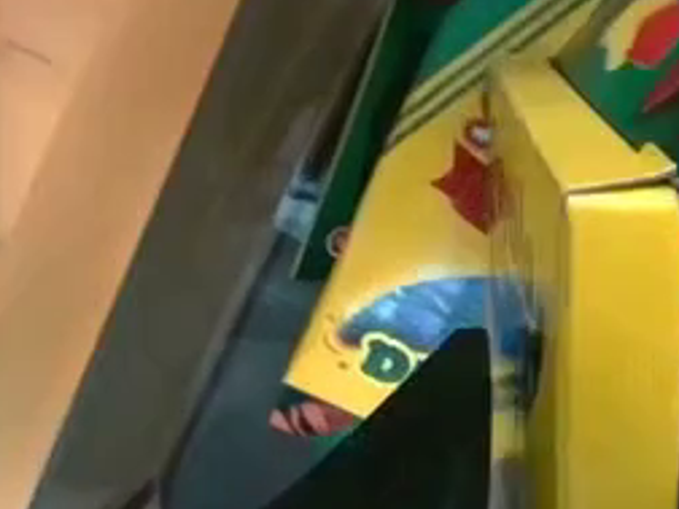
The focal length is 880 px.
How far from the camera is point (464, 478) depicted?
7.4cm

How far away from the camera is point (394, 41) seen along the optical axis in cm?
14.2

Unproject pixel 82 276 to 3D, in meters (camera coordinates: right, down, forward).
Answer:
(-0.052, 0.004, 0.192)

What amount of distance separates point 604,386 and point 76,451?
0.511ft

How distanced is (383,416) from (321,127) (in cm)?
8.8

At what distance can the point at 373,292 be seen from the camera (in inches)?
5.46

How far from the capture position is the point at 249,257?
0.574 ft

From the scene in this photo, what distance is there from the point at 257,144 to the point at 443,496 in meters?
0.11

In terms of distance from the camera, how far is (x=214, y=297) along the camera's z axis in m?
0.18

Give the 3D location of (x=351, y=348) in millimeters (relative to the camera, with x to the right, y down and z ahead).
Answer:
(2, 15, 142)

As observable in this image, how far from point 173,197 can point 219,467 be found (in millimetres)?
58

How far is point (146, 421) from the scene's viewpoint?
19.5 centimetres

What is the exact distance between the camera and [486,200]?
128 millimetres

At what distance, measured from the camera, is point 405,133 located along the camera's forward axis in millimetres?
131

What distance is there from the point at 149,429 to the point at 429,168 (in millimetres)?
97

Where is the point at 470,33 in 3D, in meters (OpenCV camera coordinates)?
(0.019, -0.032, 0.125)

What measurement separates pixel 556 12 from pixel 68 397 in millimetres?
135

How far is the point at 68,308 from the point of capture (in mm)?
195
